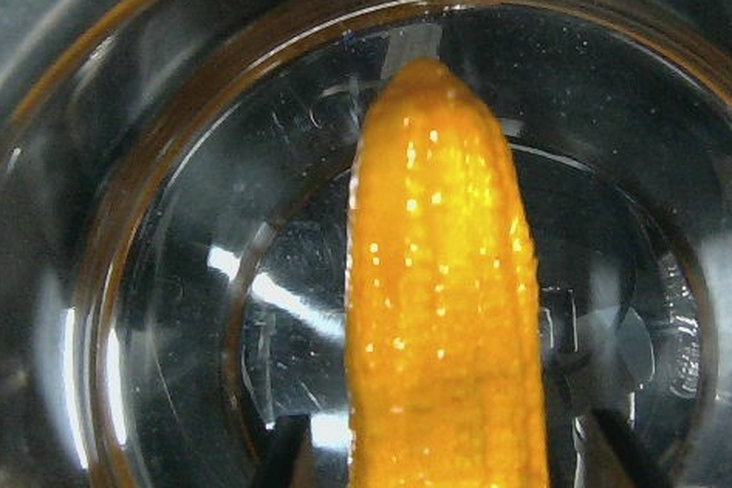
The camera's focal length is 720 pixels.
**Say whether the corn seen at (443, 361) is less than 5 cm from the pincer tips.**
yes

